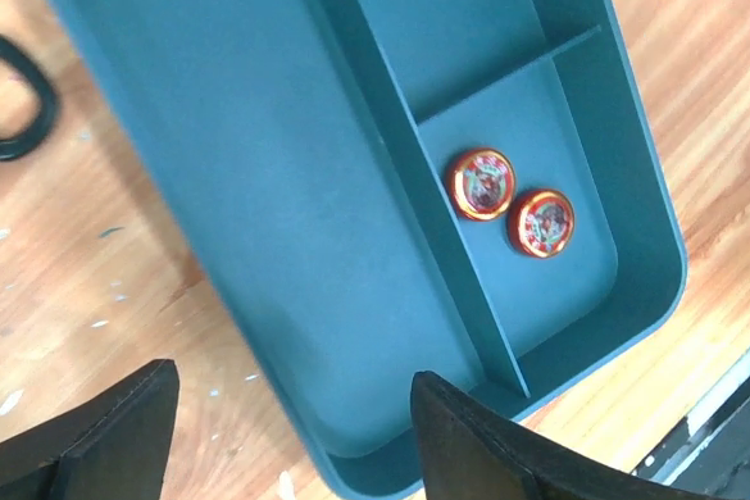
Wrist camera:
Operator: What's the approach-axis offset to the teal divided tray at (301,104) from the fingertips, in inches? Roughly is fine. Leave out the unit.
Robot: 3
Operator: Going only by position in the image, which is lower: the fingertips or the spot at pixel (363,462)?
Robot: the spot at pixel (363,462)
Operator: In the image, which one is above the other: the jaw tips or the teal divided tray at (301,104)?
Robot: the teal divided tray at (301,104)
